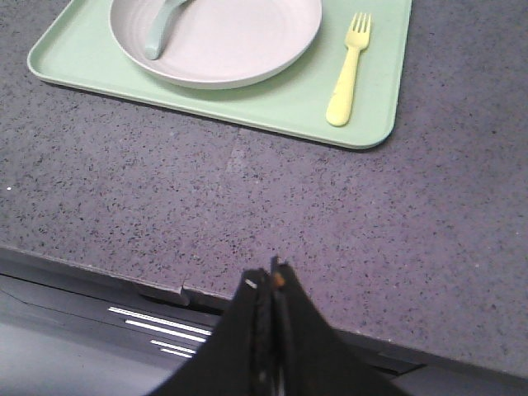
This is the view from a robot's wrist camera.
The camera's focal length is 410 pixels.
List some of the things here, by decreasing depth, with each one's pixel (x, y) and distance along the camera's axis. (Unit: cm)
- green tray: [79, 49], 43.9 cm
- yellow fork: [338, 112], 38.5 cm

